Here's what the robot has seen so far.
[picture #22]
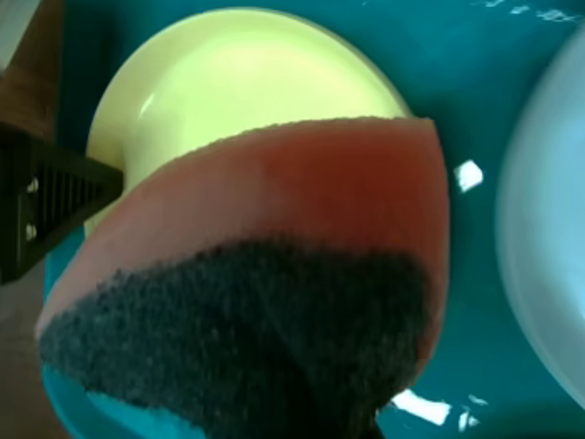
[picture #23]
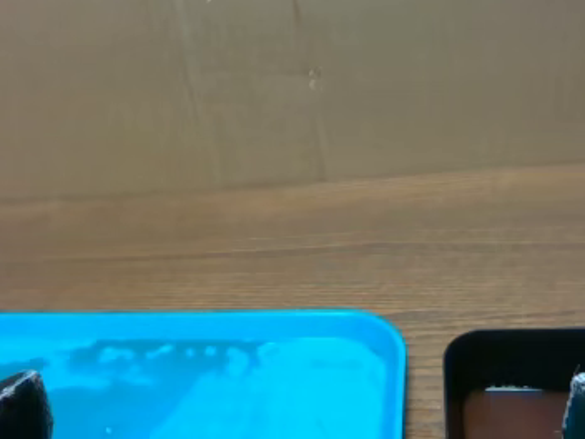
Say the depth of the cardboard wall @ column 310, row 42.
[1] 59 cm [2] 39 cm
1
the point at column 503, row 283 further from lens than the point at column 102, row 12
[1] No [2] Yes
1
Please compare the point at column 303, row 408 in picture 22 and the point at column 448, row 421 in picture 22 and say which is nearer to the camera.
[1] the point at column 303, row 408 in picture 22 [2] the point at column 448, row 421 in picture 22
1
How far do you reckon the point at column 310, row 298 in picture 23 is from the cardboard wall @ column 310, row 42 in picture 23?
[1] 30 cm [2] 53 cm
1
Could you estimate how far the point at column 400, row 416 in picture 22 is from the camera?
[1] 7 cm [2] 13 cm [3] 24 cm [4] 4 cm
3
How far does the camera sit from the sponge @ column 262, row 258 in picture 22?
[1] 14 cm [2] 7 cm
2
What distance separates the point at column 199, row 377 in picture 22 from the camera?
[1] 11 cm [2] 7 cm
2
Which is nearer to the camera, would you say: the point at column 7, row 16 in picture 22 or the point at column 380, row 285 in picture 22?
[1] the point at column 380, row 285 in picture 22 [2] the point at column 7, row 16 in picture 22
1
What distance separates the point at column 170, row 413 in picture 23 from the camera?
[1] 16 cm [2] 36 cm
2
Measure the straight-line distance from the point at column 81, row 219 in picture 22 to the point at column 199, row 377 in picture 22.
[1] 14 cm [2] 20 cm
2
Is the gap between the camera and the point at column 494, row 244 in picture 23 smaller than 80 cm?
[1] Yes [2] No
1
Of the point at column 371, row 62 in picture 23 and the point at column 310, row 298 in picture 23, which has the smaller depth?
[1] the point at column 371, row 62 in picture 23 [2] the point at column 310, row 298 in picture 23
2
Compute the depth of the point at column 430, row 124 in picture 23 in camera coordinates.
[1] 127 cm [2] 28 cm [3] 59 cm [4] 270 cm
3
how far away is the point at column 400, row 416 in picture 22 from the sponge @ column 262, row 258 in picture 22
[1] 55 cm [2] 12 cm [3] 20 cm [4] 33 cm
3
